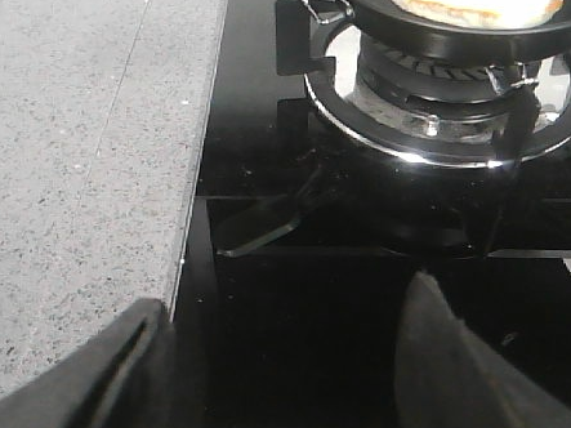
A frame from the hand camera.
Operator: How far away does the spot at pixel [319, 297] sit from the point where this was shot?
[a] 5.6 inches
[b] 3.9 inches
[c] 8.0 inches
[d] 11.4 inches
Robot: d
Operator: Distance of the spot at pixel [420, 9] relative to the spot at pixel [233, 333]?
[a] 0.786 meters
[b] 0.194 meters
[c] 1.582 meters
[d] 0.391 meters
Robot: b
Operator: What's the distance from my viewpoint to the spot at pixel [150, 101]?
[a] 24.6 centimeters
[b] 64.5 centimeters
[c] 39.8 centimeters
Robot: c
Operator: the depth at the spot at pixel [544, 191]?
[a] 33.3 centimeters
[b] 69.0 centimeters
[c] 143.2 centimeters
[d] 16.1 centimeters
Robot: a
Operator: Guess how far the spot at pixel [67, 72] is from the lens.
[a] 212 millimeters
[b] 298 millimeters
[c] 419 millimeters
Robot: c
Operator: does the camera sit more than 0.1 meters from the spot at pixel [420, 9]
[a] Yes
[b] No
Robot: a
